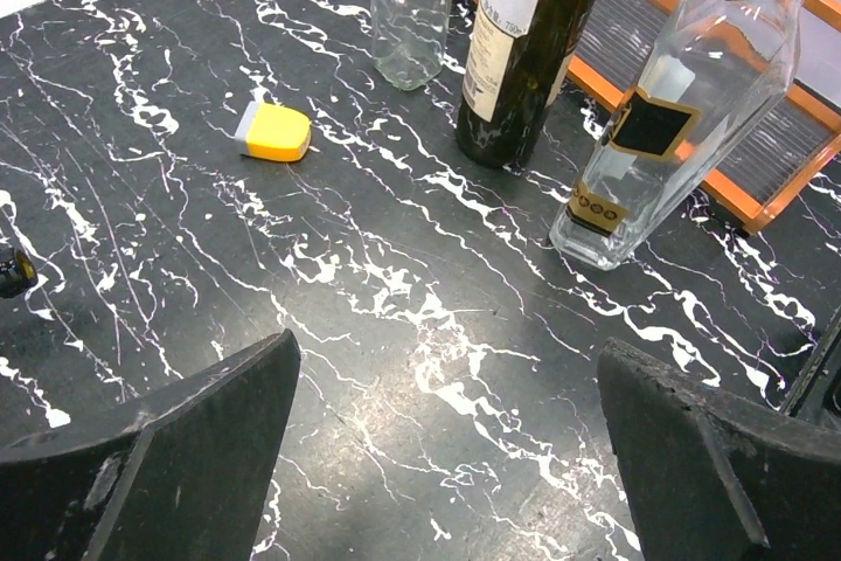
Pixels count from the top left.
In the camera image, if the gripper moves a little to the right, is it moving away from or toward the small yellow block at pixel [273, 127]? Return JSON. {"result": "away from"}
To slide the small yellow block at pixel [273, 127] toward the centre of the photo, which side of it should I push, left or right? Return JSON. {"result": "left"}
